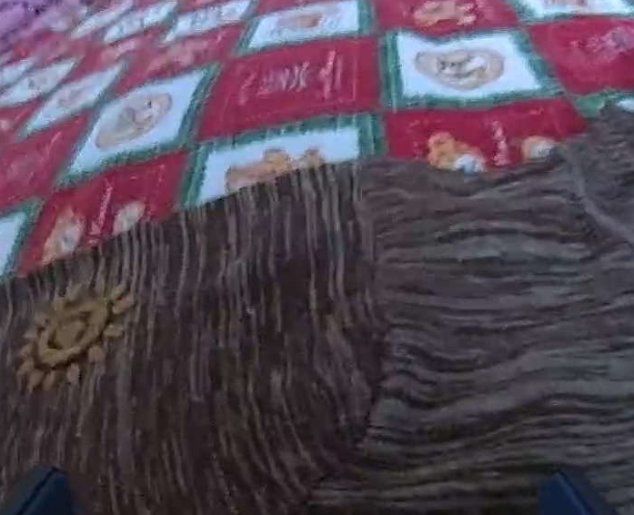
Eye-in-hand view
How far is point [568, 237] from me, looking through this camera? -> 169 mm.
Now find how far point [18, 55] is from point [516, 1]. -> 629 mm.
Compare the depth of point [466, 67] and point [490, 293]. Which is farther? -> Point [466, 67].
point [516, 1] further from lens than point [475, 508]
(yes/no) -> Yes.
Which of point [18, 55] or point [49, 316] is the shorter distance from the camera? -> Point [49, 316].
